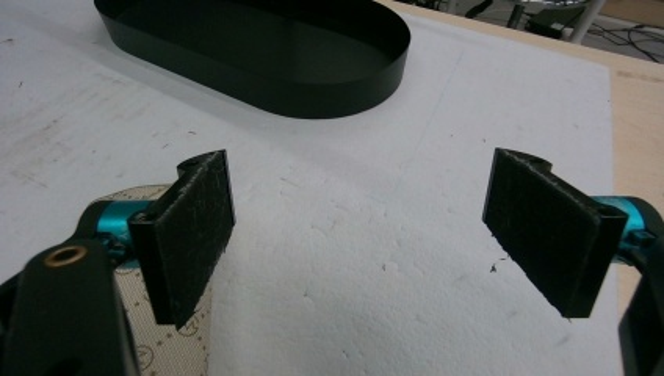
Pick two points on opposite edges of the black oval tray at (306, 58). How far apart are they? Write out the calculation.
Physical span ≈ 21.1 cm
Edge pixels: (147, 59), (404, 59)
Apparent span = 404 - 147 = 257 px
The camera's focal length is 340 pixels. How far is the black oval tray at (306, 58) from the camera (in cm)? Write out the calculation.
Depth = focal length × physical span / apparent span = 340 × 21.1 / 257 = 27.9 cm
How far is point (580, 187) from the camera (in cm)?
21.3
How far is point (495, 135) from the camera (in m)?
0.242
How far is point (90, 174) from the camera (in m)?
0.207
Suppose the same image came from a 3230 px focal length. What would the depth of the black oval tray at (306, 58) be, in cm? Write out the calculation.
Depth = focal length × physical span / apparent span = 3230 × 21.1 / 257 = 265.2 cm
